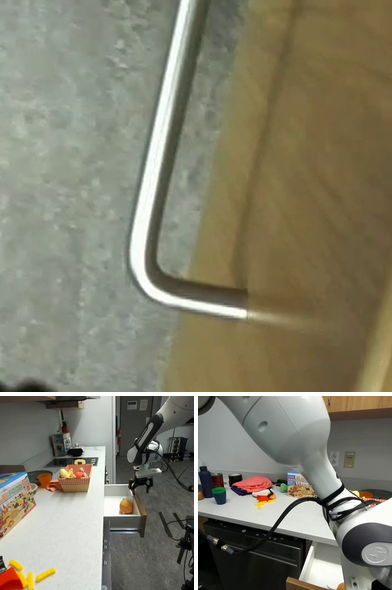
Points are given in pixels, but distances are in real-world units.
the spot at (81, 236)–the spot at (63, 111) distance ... 15.0 cm
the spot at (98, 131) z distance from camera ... 99.2 cm
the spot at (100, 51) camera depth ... 96.4 cm
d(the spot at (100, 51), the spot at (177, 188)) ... 17.8 cm
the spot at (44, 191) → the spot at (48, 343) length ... 19.2 cm
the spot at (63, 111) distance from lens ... 98.1 cm
